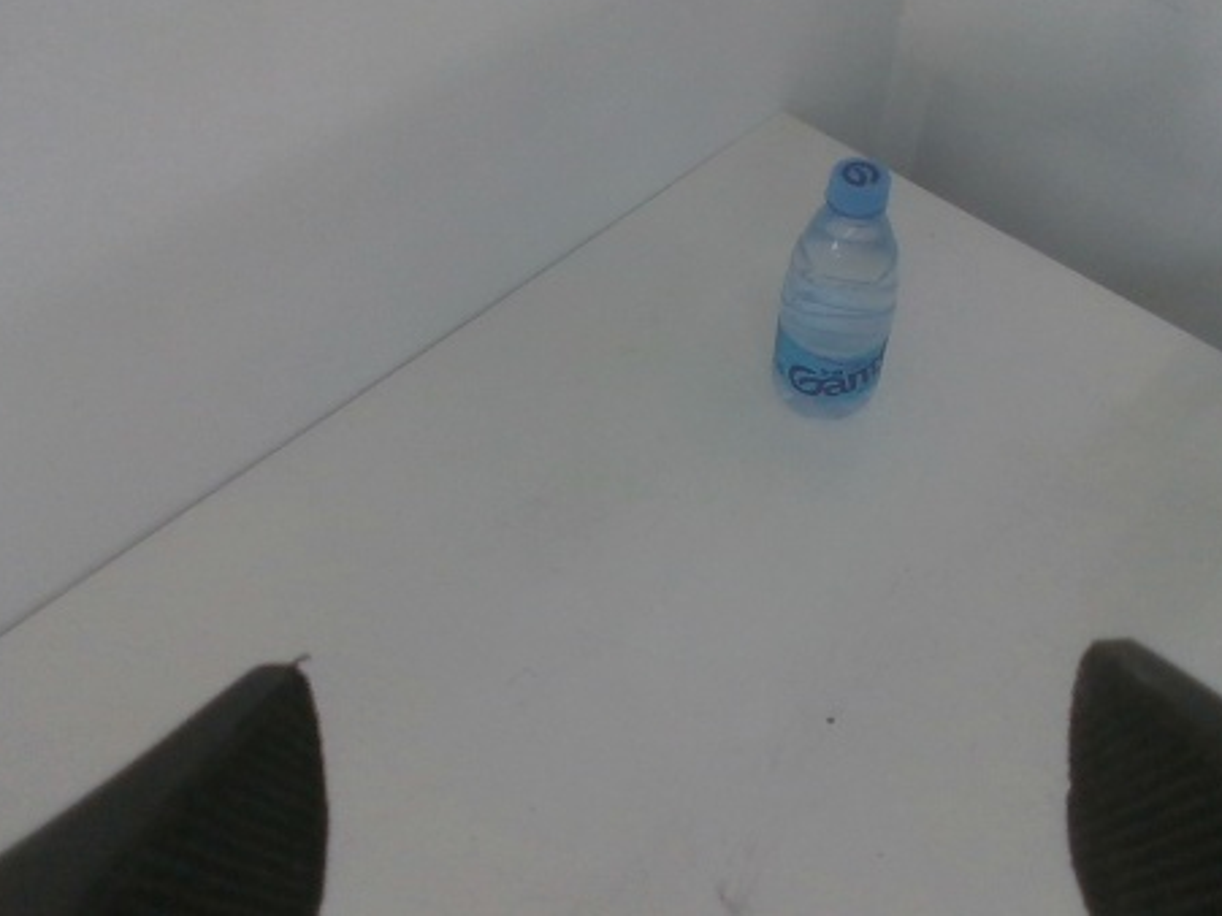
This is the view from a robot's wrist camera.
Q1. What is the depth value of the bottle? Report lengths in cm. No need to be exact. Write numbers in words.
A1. Sixty-four centimetres.

